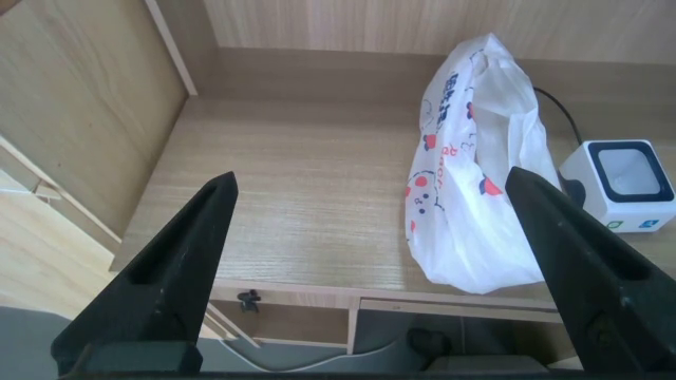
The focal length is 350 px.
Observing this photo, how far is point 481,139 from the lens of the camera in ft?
1.432

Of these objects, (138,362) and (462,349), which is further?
(462,349)

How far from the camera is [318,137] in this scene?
53.1cm

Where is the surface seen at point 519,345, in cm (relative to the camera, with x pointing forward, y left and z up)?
(96.9, -51.7, -40.8)

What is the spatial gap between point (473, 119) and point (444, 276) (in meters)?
0.177

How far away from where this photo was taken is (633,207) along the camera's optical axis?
0.401m

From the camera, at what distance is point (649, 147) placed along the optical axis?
0.434 m

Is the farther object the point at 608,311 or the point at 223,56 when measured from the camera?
the point at 223,56

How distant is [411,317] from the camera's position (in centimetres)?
104.5

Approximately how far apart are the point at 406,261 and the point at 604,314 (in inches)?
13.64

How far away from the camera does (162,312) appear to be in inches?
3.01

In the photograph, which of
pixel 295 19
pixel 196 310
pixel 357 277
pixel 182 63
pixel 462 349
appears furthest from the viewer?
pixel 462 349

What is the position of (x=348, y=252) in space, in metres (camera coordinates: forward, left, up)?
(0.427, -0.018, -0.066)

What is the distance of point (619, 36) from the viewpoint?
58.6 centimetres

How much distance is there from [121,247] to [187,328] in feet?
1.374

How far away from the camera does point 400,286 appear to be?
40.4cm

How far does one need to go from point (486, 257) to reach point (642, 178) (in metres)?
0.256

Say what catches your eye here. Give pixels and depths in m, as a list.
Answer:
- shopping bag (476,181): 0.325 m
- scanner (623,181): 0.416 m
